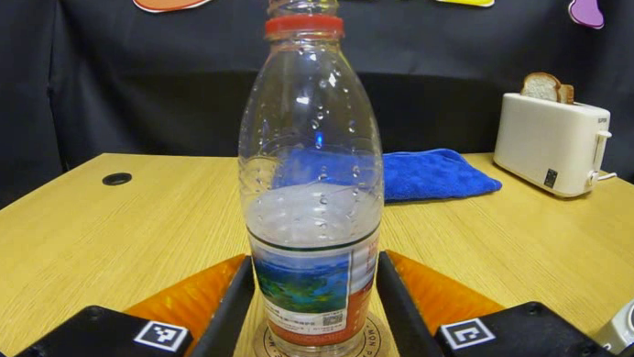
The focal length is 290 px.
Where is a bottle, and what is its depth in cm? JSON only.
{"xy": [311, 149], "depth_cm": 9.8}
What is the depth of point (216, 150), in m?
0.57
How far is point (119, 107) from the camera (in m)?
0.54
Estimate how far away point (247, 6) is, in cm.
48.5
